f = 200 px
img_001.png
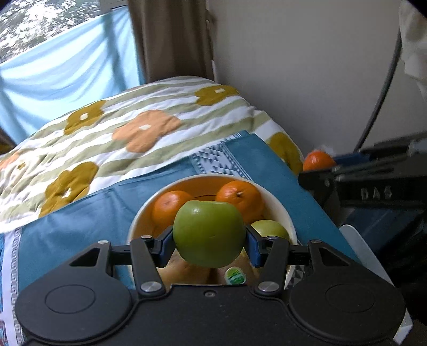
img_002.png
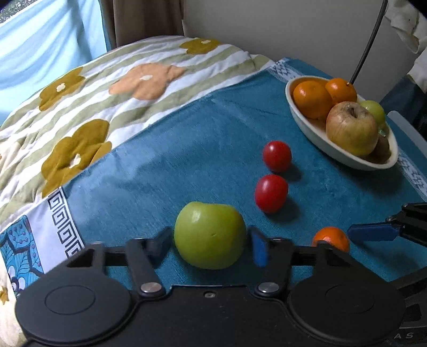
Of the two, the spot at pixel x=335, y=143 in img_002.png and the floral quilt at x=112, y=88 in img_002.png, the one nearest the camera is the spot at pixel x=335, y=143 in img_002.png.
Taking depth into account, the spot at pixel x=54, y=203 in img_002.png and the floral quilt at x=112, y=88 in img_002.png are 0.61 metres apart.
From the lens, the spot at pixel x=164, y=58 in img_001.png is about 1.14 metres away.
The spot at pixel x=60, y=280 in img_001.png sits 0.05 metres from the camera.
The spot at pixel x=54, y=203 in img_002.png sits 0.18 metres from the camera.
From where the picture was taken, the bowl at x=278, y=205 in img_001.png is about 0.25 metres away.
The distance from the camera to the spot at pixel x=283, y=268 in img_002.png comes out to 0.07 metres.
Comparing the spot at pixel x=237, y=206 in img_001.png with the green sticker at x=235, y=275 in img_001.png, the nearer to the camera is the green sticker at x=235, y=275 in img_001.png.
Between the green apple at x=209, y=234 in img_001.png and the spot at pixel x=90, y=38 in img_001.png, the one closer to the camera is the green apple at x=209, y=234 in img_001.png.
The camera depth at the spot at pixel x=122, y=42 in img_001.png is 1.05 metres.
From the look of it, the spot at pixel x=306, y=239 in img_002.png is 0.17 metres from the camera.
